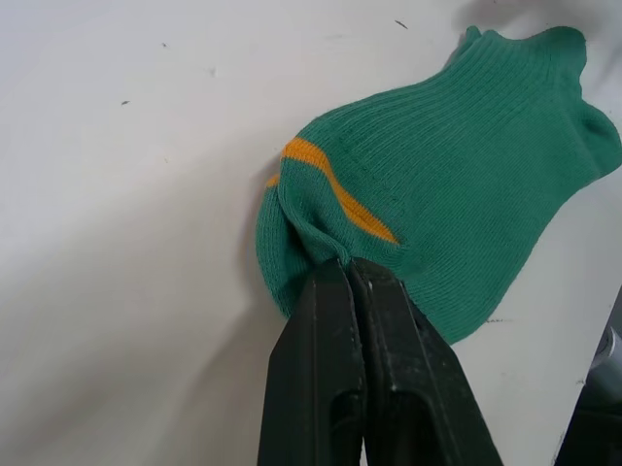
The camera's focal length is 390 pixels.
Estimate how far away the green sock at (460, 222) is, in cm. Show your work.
Physical size ≈ 8.0 cm
Edge pixels: (384, 92), (503, 294)
Apparent size = sqrt((503 - 384)^2 + (294 - 92)^2) = 234 px
Distance = focal length * physical size / apparent size = 390 * 8.0 / 234 = 13.3 cm
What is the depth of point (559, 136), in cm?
16.6
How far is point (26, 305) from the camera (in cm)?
8.4
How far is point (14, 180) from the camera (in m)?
0.094
